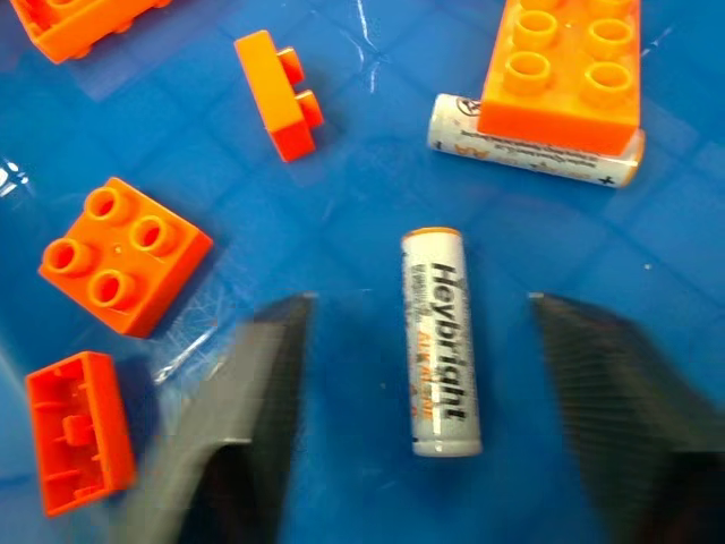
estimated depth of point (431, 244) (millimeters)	103
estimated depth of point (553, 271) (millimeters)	111
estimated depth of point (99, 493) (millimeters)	95
